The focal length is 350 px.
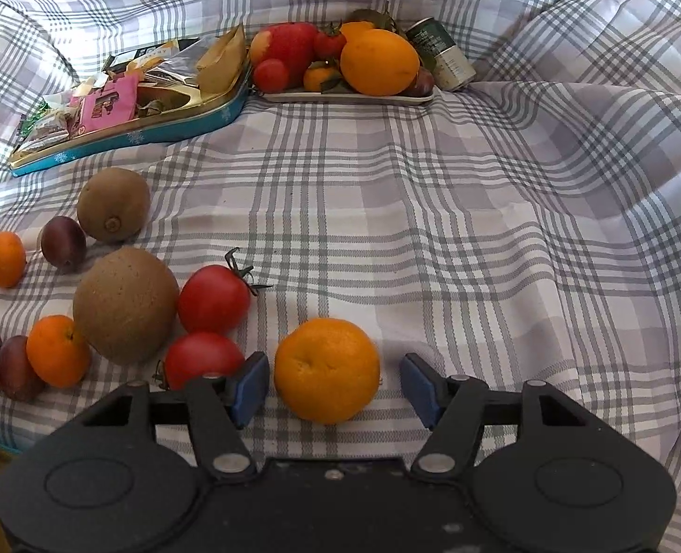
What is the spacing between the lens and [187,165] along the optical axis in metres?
0.252

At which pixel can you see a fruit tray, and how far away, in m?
(351,96), 0.304 m

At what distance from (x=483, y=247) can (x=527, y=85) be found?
0.188 meters

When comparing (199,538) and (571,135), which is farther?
(571,135)

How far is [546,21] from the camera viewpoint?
9.50 inches

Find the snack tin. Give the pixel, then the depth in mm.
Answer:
(140, 132), 257 mm

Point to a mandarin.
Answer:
[327,370]

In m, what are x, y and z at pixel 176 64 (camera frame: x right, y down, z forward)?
(-0.172, -0.225, 0.292)

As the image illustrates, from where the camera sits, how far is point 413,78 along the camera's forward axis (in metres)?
0.284

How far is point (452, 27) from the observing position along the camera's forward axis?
0.339 metres

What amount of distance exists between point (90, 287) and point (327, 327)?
11.7cm

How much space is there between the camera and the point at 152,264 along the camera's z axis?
0.154 meters

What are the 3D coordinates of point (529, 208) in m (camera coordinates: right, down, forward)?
(0.132, -0.048, 0.216)

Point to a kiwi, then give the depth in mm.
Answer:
[124, 304], 137 mm

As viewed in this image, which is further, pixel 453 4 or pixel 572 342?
pixel 453 4

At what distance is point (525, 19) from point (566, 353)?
359 mm

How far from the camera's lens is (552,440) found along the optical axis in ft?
0.184

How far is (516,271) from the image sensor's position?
0.191 m

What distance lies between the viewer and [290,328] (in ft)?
0.577

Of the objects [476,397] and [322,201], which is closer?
[476,397]

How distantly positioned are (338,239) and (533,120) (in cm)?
24.4
